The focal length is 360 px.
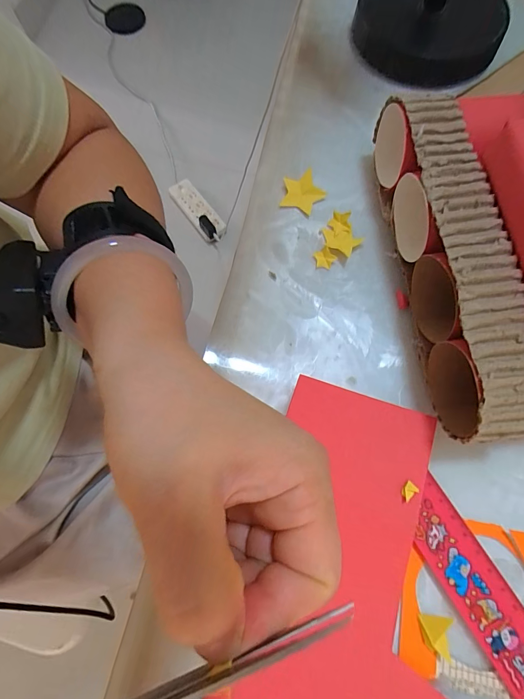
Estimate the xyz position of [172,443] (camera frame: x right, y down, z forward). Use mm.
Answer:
(-26, 28, 105)

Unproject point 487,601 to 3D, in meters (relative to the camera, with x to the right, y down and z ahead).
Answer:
(0.117, 0.131, 0.186)

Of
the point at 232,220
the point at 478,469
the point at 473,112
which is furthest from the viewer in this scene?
the point at 232,220

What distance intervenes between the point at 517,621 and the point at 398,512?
0.076 m

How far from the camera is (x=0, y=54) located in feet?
0.585

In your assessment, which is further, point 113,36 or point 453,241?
point 113,36

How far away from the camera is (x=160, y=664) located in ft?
0.604

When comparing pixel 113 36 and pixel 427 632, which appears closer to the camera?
pixel 427 632

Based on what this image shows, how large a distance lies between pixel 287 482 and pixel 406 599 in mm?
134

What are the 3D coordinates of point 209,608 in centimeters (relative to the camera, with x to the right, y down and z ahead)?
(-1.3, 6.4, 8.9)

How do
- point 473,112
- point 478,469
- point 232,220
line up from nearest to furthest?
point 478,469
point 473,112
point 232,220

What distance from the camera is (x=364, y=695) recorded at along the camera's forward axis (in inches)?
6.88

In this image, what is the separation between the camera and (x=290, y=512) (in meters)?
0.118

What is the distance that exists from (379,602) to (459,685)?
0.169 feet

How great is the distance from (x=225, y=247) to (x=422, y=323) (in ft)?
3.232

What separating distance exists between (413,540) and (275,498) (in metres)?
0.123

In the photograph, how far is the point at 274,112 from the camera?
0.924ft

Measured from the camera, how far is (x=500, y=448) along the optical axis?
0.215 m

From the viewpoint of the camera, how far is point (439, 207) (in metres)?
0.199

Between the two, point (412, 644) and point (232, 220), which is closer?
point (412, 644)

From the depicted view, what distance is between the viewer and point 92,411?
360 mm

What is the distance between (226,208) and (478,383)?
135.2 cm

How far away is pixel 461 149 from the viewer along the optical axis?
8.29 inches
